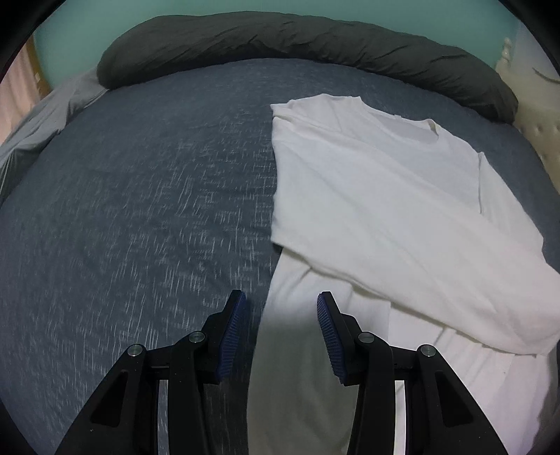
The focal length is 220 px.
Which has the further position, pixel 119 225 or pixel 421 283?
pixel 119 225

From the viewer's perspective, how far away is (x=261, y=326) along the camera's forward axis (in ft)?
0.395

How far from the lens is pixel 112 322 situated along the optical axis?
0.373 feet

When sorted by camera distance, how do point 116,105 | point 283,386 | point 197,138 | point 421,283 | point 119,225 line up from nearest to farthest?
point 283,386
point 421,283
point 119,225
point 197,138
point 116,105

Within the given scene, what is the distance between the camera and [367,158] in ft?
0.647

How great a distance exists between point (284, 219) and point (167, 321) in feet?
0.356

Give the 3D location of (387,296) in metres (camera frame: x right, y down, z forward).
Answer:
(0.072, 0.039, 0.129)

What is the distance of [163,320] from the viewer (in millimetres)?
121

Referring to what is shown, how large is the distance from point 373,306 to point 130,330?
0.167 metres

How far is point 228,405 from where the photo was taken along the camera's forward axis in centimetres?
9.4

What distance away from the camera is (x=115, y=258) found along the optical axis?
141 mm

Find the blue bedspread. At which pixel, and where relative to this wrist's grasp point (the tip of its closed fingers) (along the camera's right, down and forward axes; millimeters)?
(140,210), offset (-128, -60, 38)

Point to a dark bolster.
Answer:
(298, 46)

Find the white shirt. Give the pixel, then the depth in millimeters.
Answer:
(385, 217), 161 millimeters

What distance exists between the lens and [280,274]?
0.137 meters

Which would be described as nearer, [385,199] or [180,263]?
[180,263]

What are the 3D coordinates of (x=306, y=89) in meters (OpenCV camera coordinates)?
(0.048, -0.266, 0.318)

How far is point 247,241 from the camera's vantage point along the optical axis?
151 millimetres

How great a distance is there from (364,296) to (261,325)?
0.225 feet

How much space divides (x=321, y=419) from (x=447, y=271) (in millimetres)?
145
